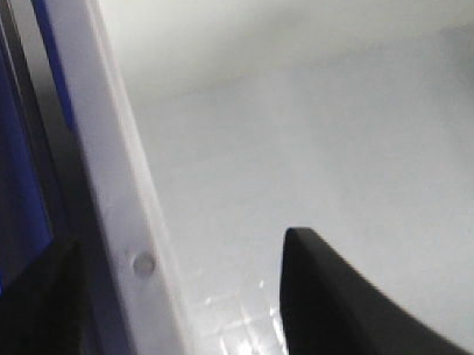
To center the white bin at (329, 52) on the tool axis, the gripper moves 114mm to the right and 36mm down.
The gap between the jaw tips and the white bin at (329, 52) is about 340mm.
